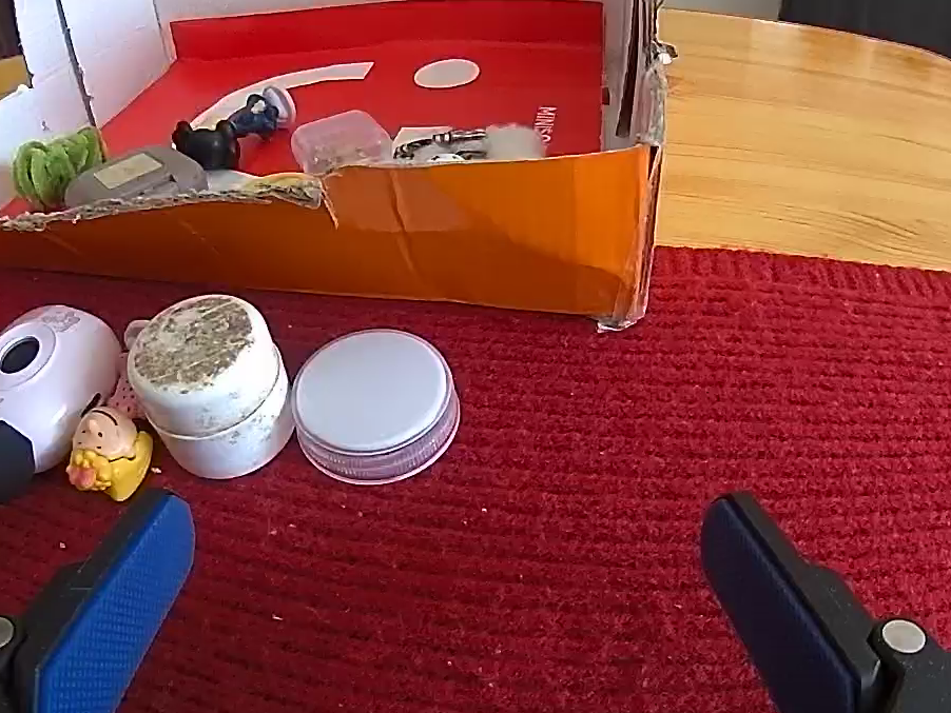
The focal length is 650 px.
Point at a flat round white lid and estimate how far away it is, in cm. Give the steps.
Position in the image: (375, 407)
Edge pixels: (295, 422), (457, 391)
Size in pixels = sqrt((457 - 295)**2 + (422 - 391)**2) = 165 px
Physical size ~ 3.5 cm
Depth = focal length * physical size / size in pixels = 650 * 3.5 / 165 = 13.8 cm
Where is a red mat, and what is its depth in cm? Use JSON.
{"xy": [765, 401], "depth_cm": 13.8}
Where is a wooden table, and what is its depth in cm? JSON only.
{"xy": [850, 149], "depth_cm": 23.3}
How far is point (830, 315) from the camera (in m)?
0.16
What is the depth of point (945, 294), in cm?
15.9
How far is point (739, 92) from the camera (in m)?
0.27
